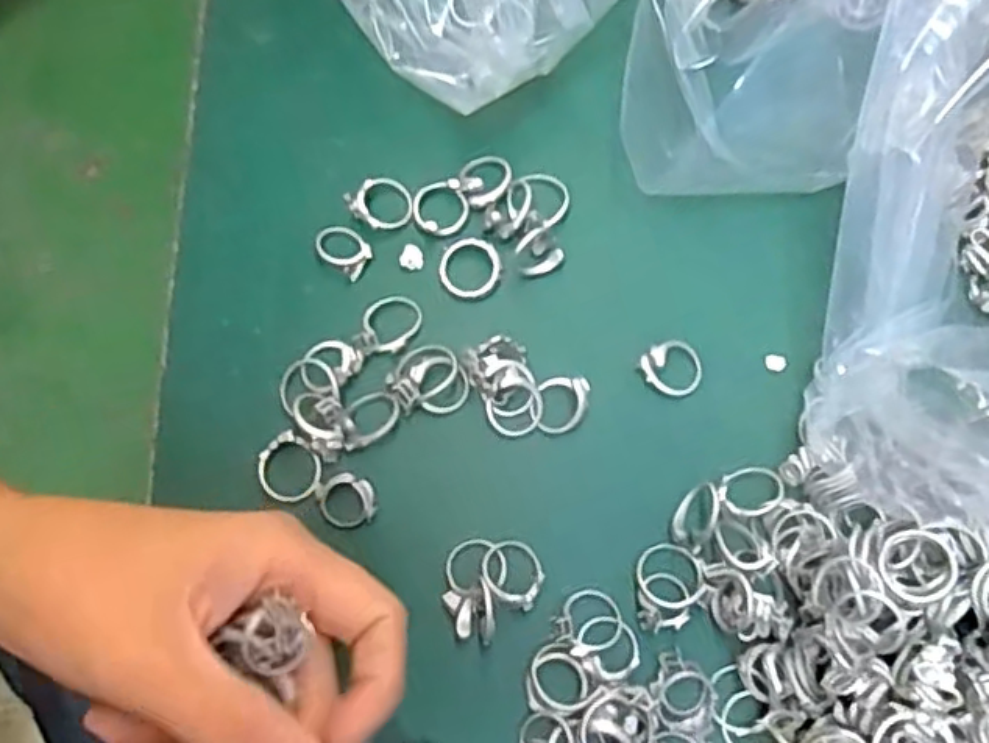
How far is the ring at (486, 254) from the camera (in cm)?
33.1
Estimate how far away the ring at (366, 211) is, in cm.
33.7
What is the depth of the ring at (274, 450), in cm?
31.0
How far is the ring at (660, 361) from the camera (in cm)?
32.1
